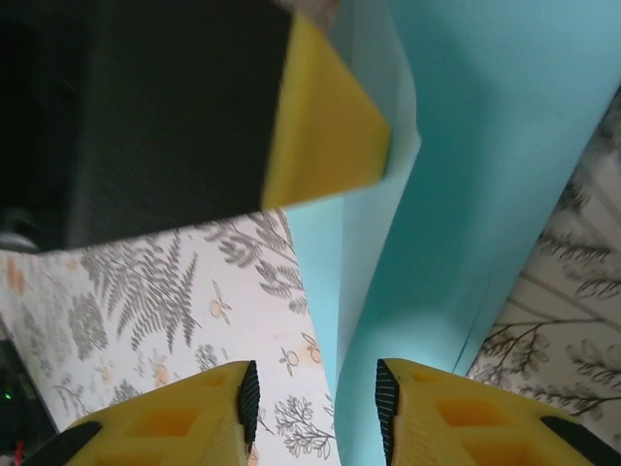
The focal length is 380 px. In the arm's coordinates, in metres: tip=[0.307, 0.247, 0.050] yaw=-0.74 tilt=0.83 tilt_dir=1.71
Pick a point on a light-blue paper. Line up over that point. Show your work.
Light-blue paper: at (518, 78)
Where the gripper would land: (392, 346)
Gap right in the image ≈ 0.040 m
Gap up in the image ≈ 0.075 m
Image right, in the arm's axes = (cos(yaw), sin(yaw)) = (cos(-0.74), sin(-0.74)) = (0.738, -0.674)
Image up, in the arm's axes = (-sin(yaw), cos(yaw)) = (0.674, 0.738)
Move = gap right * image right + gap up * image up = 0.040 * (0.738, -0.674) + 0.075 * (0.674, 0.738) = (0.080, 0.028) m
New position = tip + move = (0.307, 0.247) + (0.080, 0.028) = (0.387, 0.275) m
Length of the move = sqrt(0.080^2 + 0.028^2) = 0.085 m
Lined up already (within 0.02 m)? 0.085 >= 0.02, so no
